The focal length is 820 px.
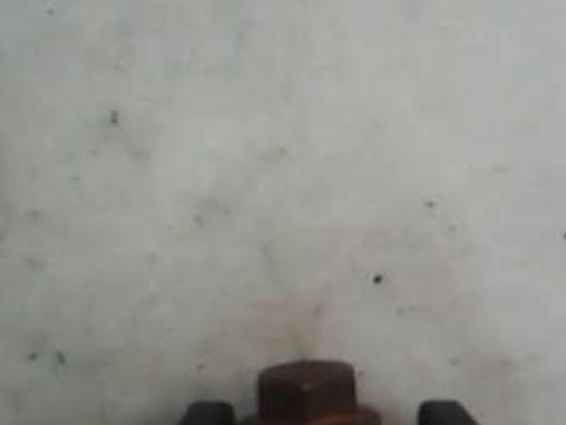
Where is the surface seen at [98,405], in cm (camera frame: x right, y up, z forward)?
(-2.6, -2.8, 12.0)

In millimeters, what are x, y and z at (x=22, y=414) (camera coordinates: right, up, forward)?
(-37, -28, 118)

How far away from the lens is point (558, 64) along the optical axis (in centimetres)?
13.2

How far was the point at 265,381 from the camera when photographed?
111 mm

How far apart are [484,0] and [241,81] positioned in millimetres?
41

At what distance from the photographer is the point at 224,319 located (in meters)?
0.123

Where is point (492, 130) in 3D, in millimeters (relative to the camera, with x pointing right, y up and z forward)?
(33, 13, 130)

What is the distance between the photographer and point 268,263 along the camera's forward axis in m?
0.124

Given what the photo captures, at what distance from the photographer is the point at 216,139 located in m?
0.124

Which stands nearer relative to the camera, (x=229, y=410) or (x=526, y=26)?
(x=229, y=410)

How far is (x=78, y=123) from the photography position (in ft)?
0.400

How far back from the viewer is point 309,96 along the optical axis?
0.127m

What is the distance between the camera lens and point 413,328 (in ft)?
0.414

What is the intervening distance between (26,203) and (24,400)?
28mm

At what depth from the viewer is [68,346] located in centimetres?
12.0

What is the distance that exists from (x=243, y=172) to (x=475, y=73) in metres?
0.040

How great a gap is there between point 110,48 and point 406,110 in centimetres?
4.6

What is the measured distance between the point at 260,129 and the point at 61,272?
0.036 metres

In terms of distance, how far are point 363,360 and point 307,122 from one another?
1.47 inches
